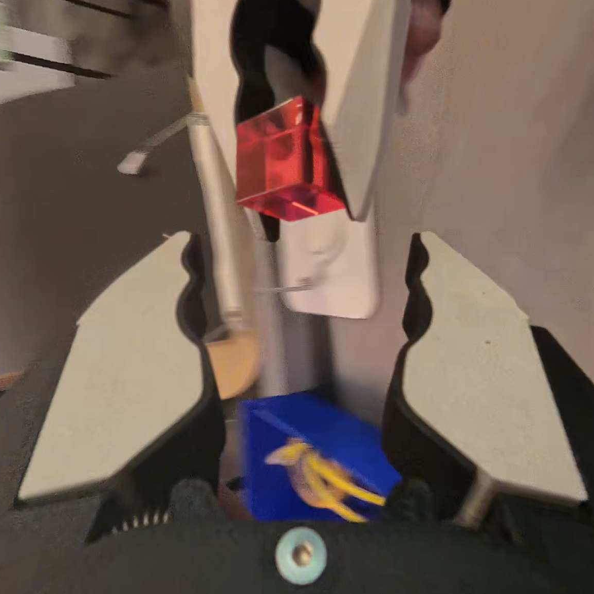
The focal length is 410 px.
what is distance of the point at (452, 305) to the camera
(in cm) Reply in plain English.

The point at (452, 305) sits 9.4cm from the camera.

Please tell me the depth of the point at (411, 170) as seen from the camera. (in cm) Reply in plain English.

The range from the camera to the point at (411, 170) is 41.9cm.

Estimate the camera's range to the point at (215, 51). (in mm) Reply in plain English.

From the viewpoint of this photo, the point at (215, 51) is 131mm away.

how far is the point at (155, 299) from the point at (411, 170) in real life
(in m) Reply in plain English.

The real-world distance between the point at (411, 170) and the point at (155, 299) is approximately 0.381m.

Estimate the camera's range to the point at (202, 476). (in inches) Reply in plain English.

The distance between the lens and the point at (202, 476) is 3.1in.

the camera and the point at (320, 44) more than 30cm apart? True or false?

False.

